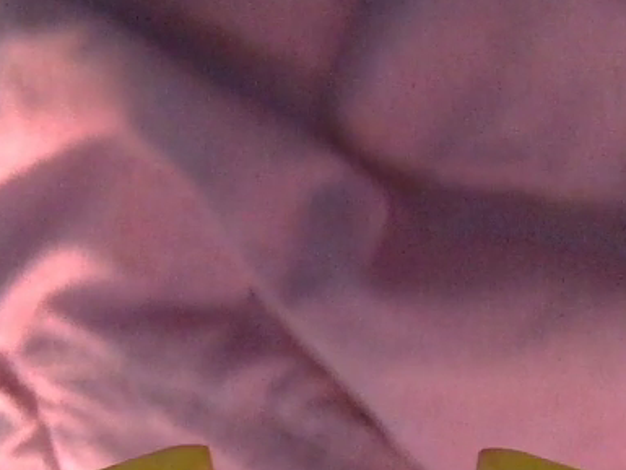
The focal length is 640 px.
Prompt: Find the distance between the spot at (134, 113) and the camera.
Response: 14.4 cm

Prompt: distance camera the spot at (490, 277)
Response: 15.0 cm

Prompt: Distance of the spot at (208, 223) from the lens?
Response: 15.4 cm

